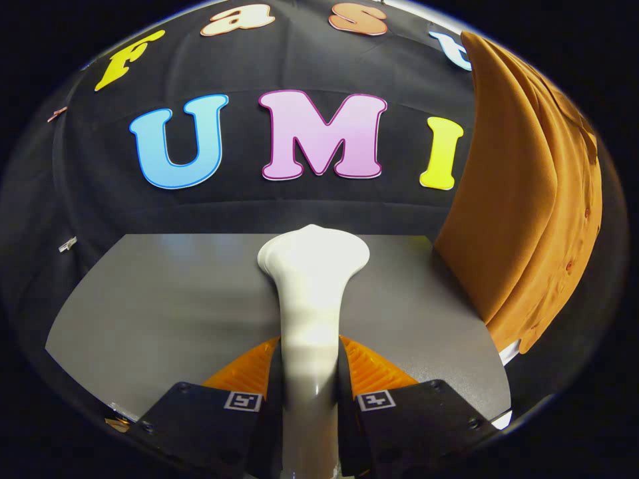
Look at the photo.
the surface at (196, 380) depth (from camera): 4.3 inches.
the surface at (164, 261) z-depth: 9.3 inches.
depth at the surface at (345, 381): 3.1 inches.
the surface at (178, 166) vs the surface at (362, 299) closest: The surface at (362, 299).
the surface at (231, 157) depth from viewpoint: 21.5 inches.
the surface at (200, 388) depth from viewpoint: 2.2 inches.
